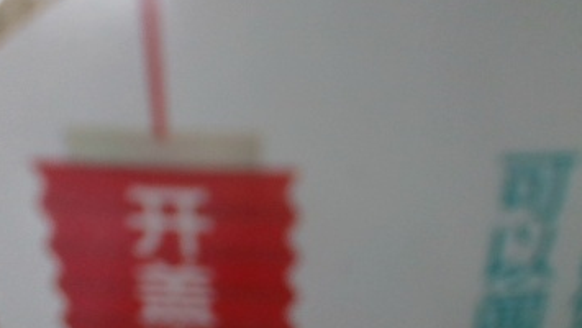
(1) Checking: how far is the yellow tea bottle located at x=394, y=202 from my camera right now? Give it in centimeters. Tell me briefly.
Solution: About 25.4 cm.
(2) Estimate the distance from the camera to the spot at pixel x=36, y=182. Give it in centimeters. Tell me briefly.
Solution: 22.2 cm, roughly.
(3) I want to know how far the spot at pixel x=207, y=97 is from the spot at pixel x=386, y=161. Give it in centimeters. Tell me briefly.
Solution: Around 6.4 cm.
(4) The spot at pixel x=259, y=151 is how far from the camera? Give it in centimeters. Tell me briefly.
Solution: Estimated at 23.5 cm.
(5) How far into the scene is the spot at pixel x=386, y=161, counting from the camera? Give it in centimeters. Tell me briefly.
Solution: I'd estimate 25.0 cm.
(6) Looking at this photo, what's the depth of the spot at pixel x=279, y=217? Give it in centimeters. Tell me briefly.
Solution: 24.4 cm from the camera.
